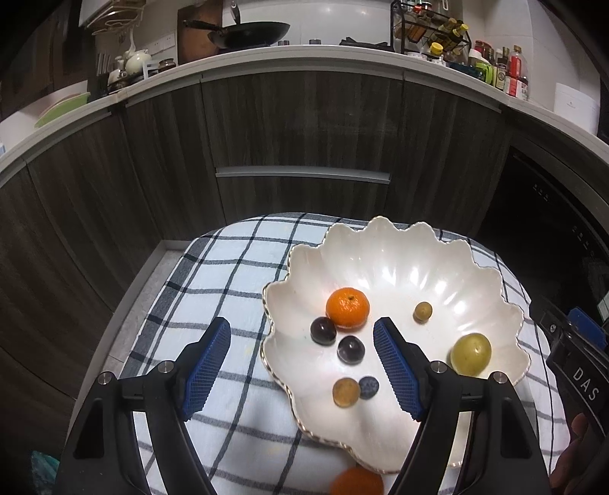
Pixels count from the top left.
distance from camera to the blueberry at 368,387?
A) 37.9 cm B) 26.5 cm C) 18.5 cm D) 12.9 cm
C
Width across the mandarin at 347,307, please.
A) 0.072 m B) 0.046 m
B
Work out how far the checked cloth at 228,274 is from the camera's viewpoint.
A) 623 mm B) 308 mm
B
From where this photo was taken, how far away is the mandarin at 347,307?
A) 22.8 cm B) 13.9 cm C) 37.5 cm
A
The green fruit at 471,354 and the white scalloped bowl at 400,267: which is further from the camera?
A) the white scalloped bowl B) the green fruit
A
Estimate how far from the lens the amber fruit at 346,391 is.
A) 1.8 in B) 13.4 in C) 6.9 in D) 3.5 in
C
